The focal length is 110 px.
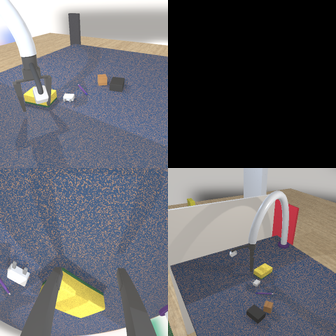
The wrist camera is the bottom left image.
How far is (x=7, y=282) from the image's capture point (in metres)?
0.205

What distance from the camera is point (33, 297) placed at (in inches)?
9.25

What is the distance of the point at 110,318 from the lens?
12.22 inches

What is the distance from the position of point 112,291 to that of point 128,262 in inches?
3.05

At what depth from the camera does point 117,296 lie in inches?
8.72

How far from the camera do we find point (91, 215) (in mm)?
120

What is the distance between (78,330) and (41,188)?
0.531 meters

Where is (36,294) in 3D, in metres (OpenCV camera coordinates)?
(-0.112, 0.099, 0.224)

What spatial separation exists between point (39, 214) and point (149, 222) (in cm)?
14.1

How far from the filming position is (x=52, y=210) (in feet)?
0.384

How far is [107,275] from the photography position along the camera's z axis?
0.585ft

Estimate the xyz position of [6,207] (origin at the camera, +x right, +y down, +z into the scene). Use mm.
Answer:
(-103, -59, 111)

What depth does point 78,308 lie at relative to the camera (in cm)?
17.6

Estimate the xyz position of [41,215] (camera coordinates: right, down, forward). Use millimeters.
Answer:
(-52, -43, 121)

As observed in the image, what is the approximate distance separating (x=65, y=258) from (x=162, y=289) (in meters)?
0.247

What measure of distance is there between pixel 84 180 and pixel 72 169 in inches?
0.70

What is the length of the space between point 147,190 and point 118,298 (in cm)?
22.1

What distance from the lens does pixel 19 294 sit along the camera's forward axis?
23.1cm
